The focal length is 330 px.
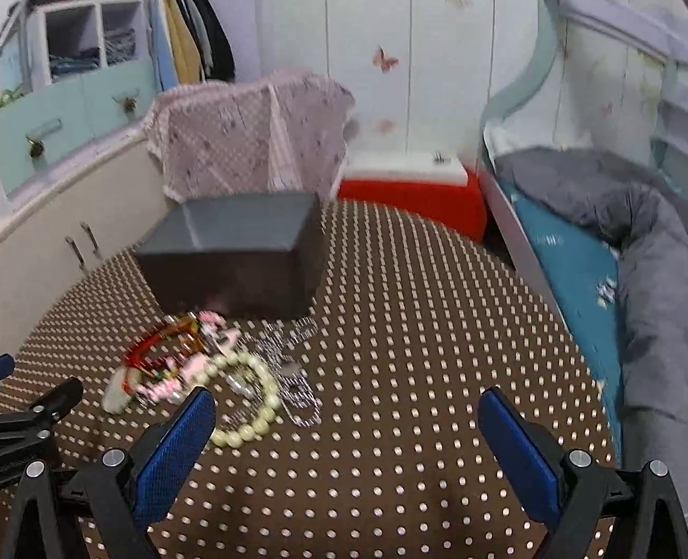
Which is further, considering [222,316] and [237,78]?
[237,78]

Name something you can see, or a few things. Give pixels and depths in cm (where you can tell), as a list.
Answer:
- pale bracelet (246, 399)
- red box (415, 193): 135.0 cm

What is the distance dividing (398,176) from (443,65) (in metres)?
0.626

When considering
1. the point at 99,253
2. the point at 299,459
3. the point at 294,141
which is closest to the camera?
the point at 299,459

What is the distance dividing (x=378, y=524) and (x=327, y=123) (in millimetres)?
1342

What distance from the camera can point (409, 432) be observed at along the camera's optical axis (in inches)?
6.76

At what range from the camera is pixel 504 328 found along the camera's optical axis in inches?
9.09

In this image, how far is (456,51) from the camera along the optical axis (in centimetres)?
119.5

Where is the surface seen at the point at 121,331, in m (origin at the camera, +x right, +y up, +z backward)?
(-0.205, -0.045, -0.246)

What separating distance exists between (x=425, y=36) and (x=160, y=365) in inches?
64.08

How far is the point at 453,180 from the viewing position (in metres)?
1.315

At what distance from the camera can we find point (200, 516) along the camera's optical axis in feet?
0.427

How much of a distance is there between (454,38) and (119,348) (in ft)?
5.466

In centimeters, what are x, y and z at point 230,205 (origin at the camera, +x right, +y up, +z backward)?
(-9.8, 6.5, -26.7)

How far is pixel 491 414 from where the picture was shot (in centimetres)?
9.5

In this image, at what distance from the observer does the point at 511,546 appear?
0.108 metres

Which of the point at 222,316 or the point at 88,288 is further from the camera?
the point at 88,288

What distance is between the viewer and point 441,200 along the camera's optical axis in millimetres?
1346
